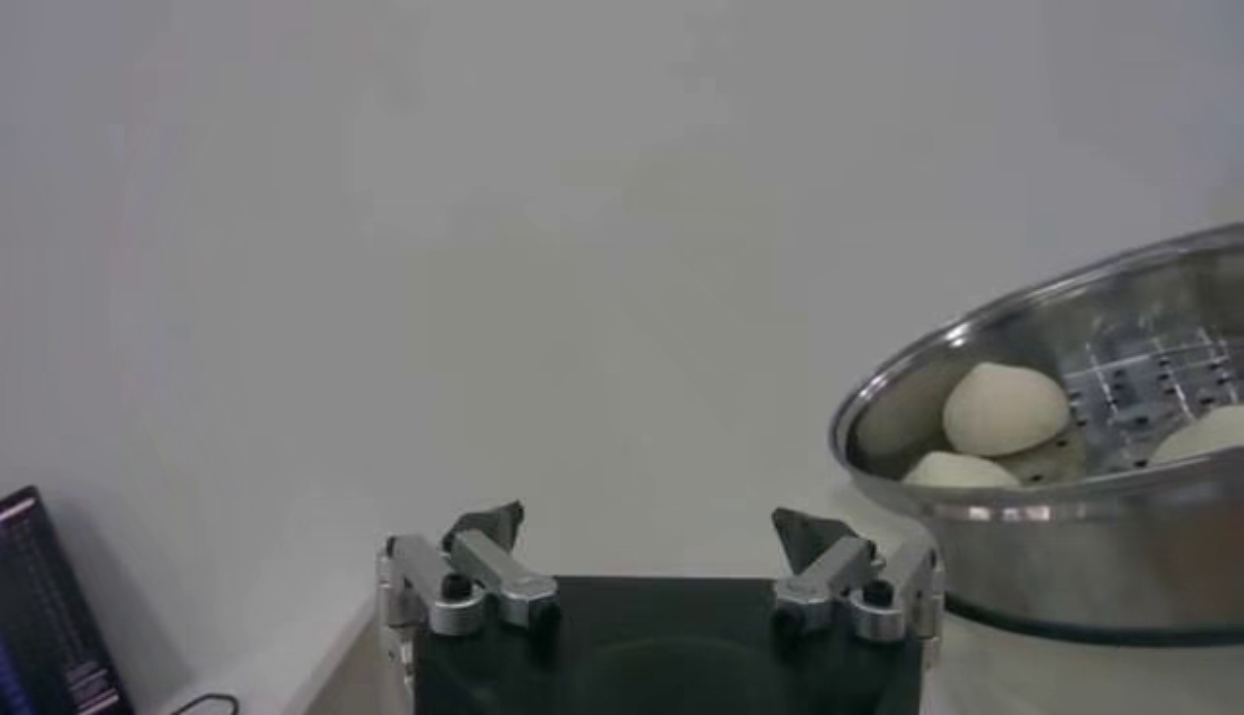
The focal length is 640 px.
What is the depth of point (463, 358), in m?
0.65
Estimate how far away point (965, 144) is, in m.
0.64
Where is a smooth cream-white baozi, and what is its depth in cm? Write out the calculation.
Position in the image: (1003, 412)
Opposite edges: (1005, 366), (1005, 453)
Apparent span = 453 - 366 = 87 px
Actual span ≈ 5.9 cm
Depth = focal length · actual span / apparent span = 640 · 5.9 / 87 = 43.4 cm
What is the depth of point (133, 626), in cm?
66.2
